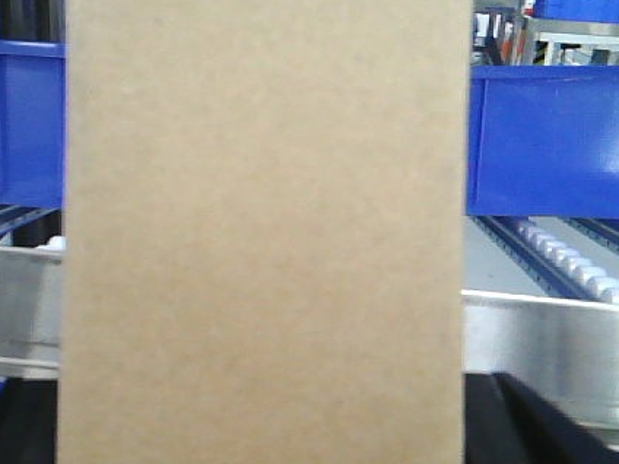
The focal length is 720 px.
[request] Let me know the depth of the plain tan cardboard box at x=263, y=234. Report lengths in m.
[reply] Its depth is about 0.078m.
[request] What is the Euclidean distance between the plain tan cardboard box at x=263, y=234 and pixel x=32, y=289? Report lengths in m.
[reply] That's roughly 0.438m.
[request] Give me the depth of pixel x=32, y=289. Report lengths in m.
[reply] I'd estimate 0.474m.
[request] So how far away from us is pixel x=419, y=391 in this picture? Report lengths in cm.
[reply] The depth is 8.3cm.
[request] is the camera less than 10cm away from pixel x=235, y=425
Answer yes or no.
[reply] yes
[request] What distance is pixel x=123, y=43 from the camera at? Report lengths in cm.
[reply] Looks like 7.5cm.
